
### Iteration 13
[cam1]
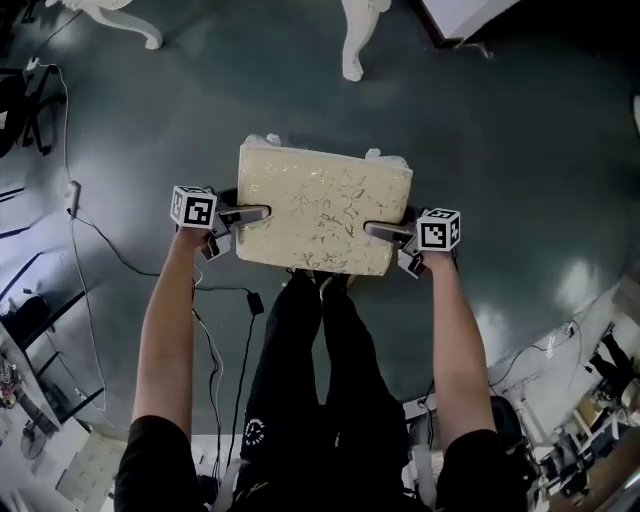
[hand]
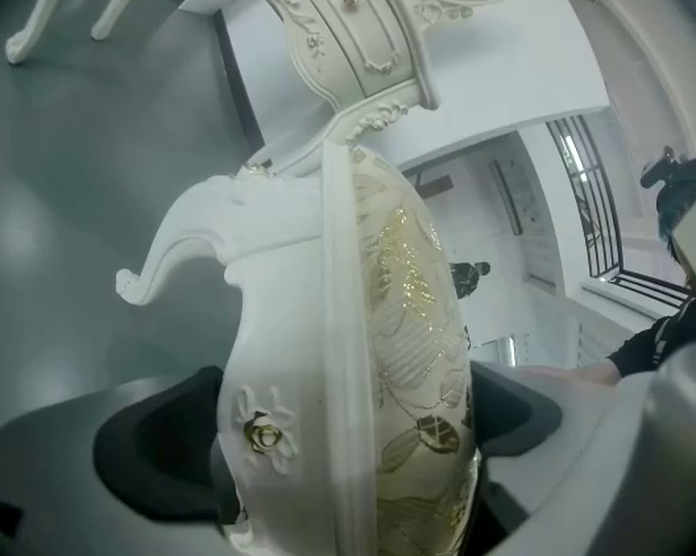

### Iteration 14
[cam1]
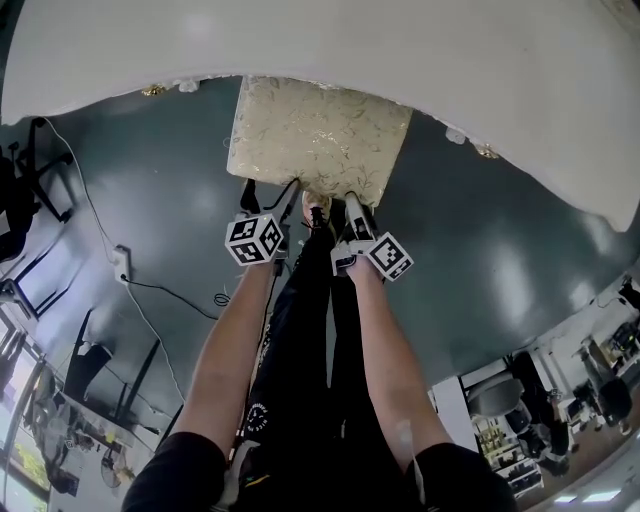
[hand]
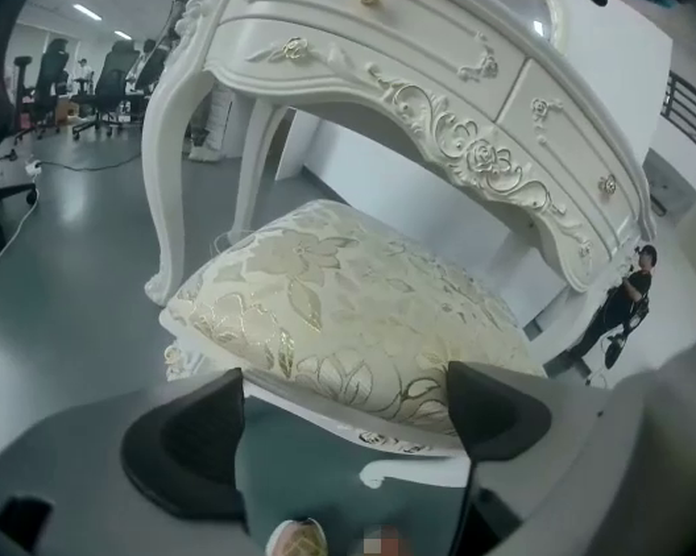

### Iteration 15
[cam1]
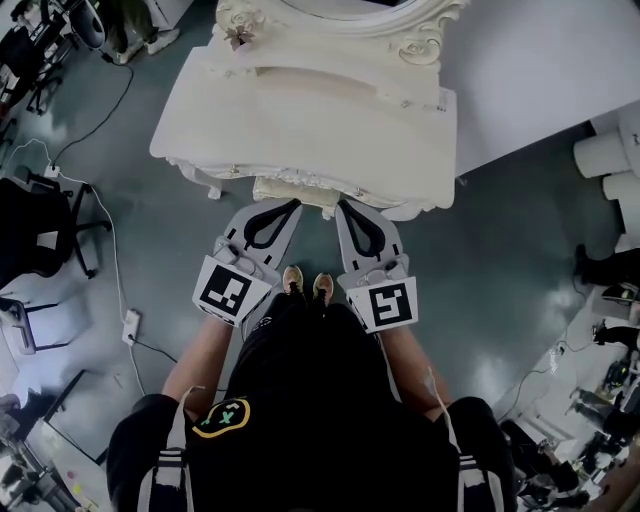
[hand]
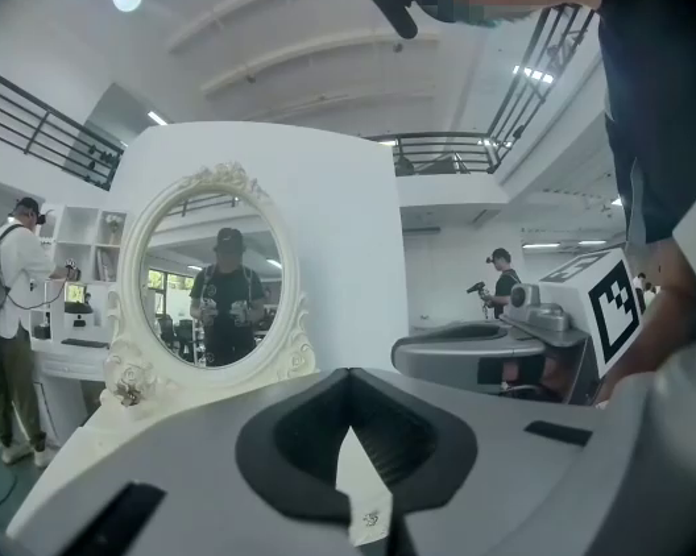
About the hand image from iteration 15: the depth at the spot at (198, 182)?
I'd estimate 1.6 feet.
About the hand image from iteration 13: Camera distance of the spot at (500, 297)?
Roughly 11.6 feet.
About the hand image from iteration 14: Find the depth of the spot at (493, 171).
Approximately 0.7 feet.
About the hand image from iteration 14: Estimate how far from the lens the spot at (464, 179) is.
Close to 0.7 feet.
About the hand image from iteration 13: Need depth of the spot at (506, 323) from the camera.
Roughly 11.9 feet from the viewpoint.
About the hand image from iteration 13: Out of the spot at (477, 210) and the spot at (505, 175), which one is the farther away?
The spot at (477, 210) is farther.
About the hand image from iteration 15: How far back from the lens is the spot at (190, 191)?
It's 1.6 feet away.
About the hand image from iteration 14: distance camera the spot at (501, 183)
Looks like 0.7 feet.
